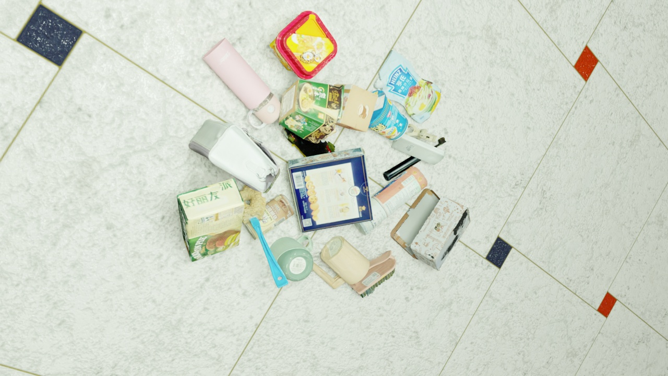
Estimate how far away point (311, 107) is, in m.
0.996
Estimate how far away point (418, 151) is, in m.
1.251
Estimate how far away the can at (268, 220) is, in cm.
112.9
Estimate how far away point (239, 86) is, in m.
1.004
